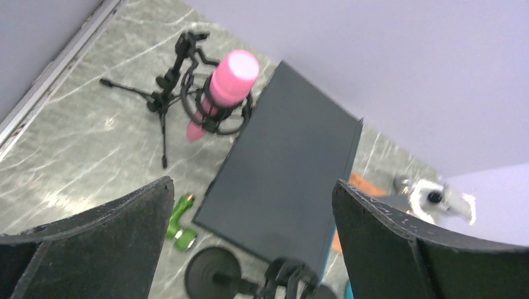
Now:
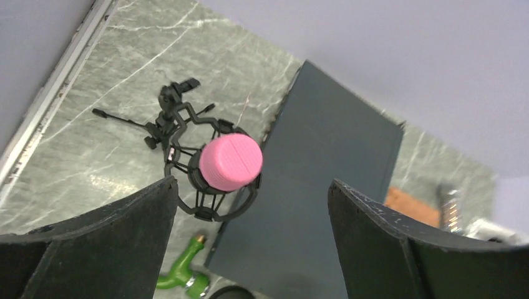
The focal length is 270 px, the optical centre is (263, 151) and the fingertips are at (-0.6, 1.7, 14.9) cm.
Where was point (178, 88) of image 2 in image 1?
[194, 36]
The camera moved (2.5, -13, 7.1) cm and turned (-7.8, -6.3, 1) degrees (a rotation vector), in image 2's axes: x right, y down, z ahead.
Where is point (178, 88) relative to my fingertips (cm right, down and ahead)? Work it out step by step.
Match in image 1: (194, 36)
Lens distortion: small
Without the rotation = (194, 36) rotated by (7.8, 6.3, -1) degrees = (219, -6)
Shift in y = -6 - 88 = -94 px
Pixels from centre = -6 - 151 = -157 px
Depth = (focal length * move down - pixels from centre * move ahead) / shift = (270 * (-13) - (-157) * 7.1) / (-94) = (-3510 - (-1114.7)) / (-94) = -2395.3 / (-94) = 25.5 cm
Right of the camera = (x - centre x) * depth / focal length = (178 - 263) * 25.5 / 270 = -8.0 cm
Down from the camera = (y - centre y) * depth / focal length = (88 - 151) * 25.5 / 270 = -6.0 cm
From the fingertips = (right, down, depth) - fingertips = (-8.0, -6.0, 25.5) - (-0.6, 1.7, 14.9) = (-7.4, -7.7, 10.6) cm
Between the fingers? no
